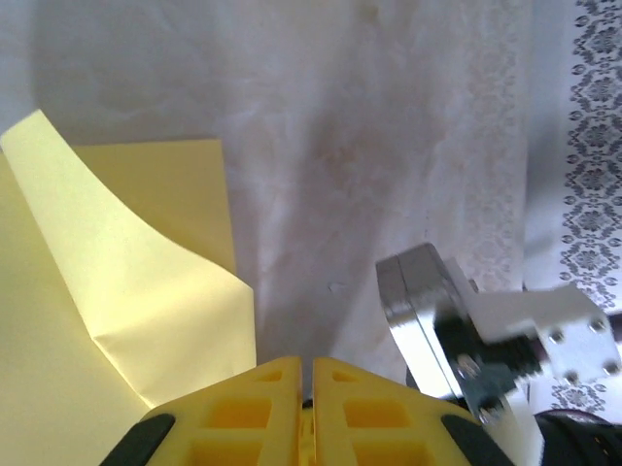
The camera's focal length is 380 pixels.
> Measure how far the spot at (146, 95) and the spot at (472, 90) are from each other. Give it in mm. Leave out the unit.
310
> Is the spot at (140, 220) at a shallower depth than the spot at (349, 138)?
yes
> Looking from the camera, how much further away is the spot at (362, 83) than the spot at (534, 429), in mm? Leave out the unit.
99
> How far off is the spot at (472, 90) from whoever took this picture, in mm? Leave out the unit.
341
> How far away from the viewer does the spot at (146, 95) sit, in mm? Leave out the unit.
122
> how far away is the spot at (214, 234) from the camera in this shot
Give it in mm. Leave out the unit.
147
